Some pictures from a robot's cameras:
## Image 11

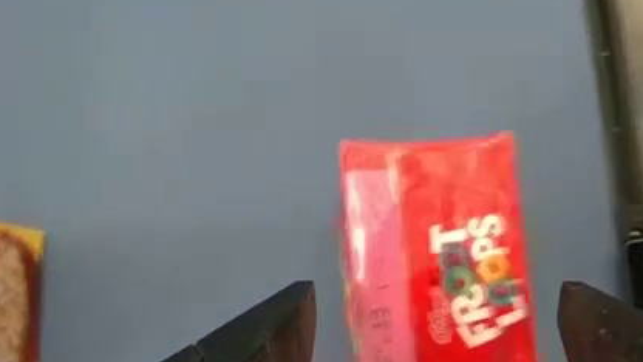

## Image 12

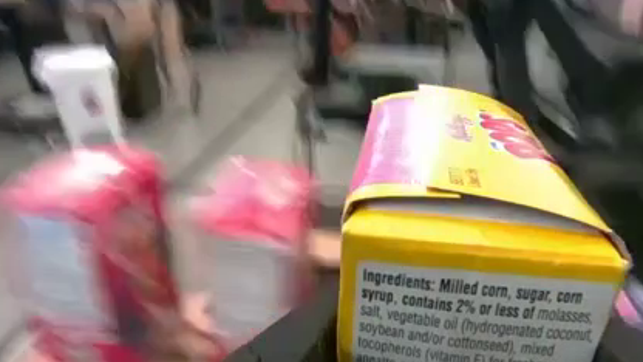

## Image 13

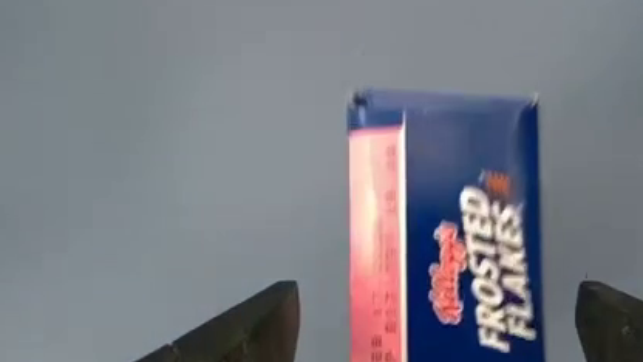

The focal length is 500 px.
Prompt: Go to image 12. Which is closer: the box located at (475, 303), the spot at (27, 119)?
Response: box located at (475, 303)

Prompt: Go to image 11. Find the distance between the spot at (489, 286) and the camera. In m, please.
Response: 0.104

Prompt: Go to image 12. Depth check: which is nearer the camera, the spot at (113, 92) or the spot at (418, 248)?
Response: spot at (418, 248)

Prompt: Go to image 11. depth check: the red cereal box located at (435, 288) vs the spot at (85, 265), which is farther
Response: spot at (85, 265)

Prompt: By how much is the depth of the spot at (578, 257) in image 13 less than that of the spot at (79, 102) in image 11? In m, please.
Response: 0.049

